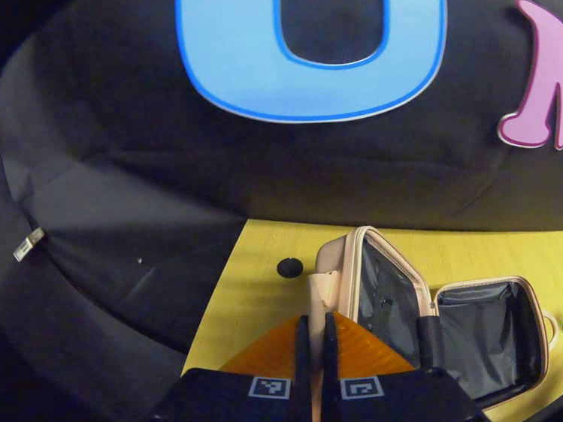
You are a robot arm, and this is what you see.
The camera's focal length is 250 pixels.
1. In three-dimensional space, how far apart are the point at (229, 233) and the point at (303, 262)?
A. 16.8 inches
B. 8.3 inches
C. 4.1 inches
D. 2.1 inches
B
2. Estimate the camera's range to the point at (279, 318).
A. 7.6 inches
B. 3.6 inches
C. 34.1 inches
D. 16.1 inches
D
3. How much farther from the viewer is the point at (229, 233) than the point at (411, 113)?
A. 32.4 inches
B. 71.0 inches
C. 14.8 inches
D. 6.8 inches
C
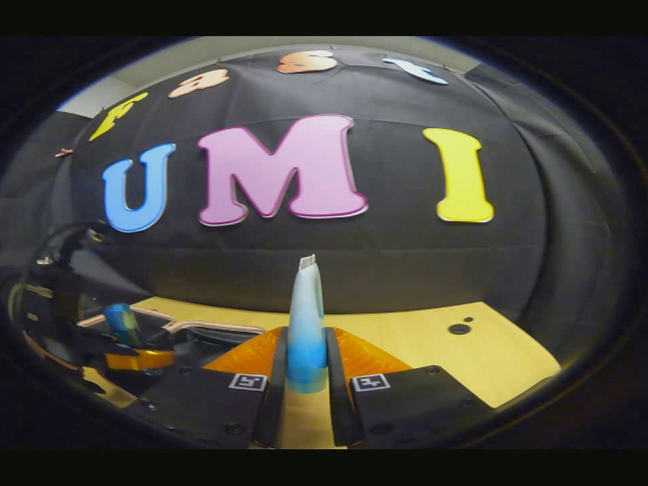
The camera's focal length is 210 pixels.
4. In three-dimensional space, how far apart are the point at (244, 129) and the point at (246, 138)?
A. 0.3 inches
B. 0.6 inches
C. 1.2 inches
D. 2.4 inches
C
5. Estimate the camera's range to the point at (244, 129).
A. 9.7 inches
B. 13.9 inches
B
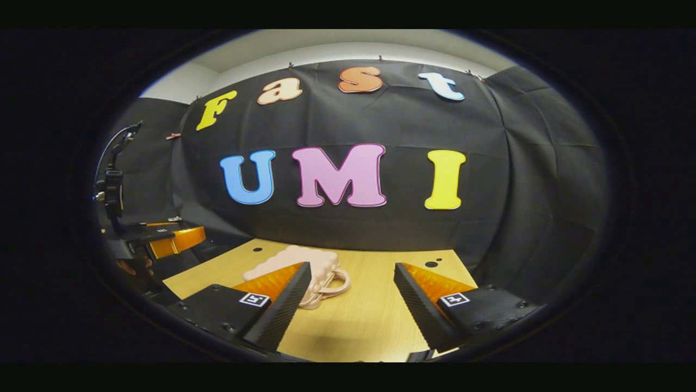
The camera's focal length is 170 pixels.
6. In three-dimensional space, how far apart are the point at (465, 298) and the point at (255, 243)?
A. 38.4 inches
B. 79.8 inches
A
7. Estimate the camera's range to the point at (323, 109).
A. 30.4 inches
B. 14.4 inches
C. 9.9 inches
D. 20.9 inches
D
